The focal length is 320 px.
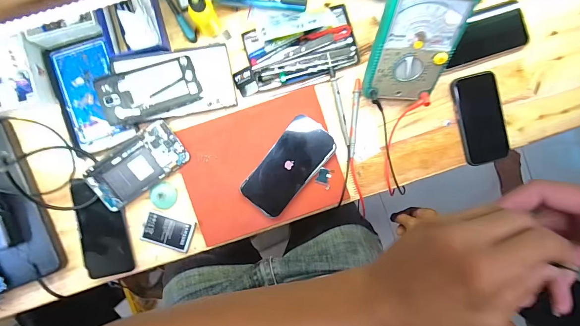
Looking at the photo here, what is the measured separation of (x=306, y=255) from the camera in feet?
1.78

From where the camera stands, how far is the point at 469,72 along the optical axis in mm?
538

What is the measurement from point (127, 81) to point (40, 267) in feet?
1.07

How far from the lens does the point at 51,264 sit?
513mm

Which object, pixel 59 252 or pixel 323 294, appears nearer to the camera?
pixel 323 294

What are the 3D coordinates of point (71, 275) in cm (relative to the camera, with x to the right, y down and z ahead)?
(-35.9, 18.4, 52.9)

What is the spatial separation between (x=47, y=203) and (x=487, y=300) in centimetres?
60.7

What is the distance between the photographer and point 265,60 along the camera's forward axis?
51.3cm

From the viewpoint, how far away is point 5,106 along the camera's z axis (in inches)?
20.42

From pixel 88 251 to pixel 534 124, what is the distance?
38.39 inches

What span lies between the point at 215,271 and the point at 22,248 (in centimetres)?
29.8

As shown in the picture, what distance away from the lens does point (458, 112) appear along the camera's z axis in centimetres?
54.6

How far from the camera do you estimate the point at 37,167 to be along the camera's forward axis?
0.53 metres

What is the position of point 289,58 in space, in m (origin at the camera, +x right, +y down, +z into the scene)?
(-0.001, -0.168, 0.517)

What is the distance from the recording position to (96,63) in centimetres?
51.0

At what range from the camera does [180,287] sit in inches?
21.65

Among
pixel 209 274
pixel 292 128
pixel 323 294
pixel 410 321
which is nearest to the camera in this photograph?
pixel 410 321

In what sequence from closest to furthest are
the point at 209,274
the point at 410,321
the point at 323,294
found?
the point at 410,321 → the point at 323,294 → the point at 209,274

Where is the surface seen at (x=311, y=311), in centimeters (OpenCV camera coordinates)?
(1.5, 10.6, 23.0)

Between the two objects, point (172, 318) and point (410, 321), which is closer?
point (410, 321)

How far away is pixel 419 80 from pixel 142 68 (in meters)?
0.42

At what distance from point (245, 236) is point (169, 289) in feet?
0.58
